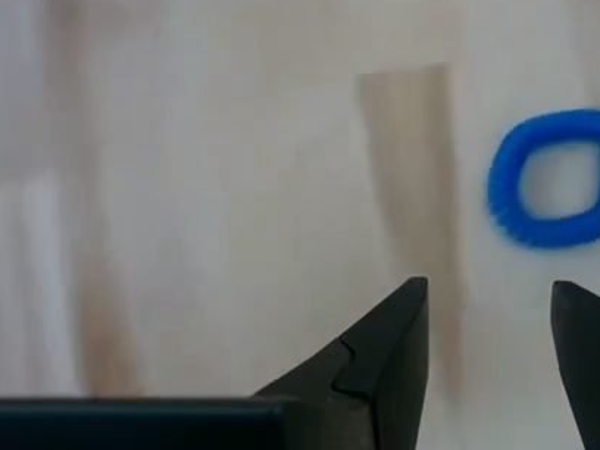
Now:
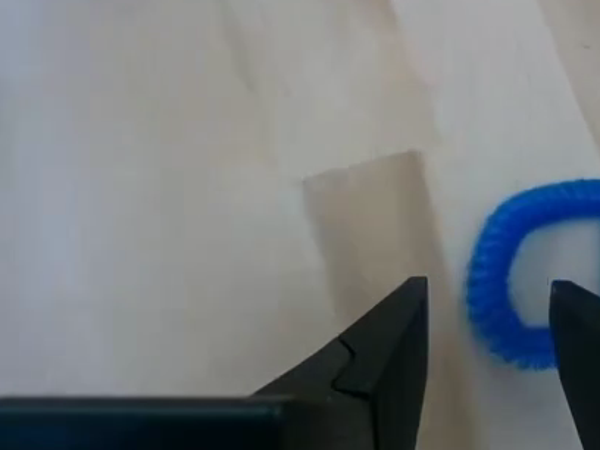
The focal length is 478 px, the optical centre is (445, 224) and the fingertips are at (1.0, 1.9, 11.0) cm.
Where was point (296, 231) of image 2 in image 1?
[350, 128]
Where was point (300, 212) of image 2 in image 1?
[355, 105]
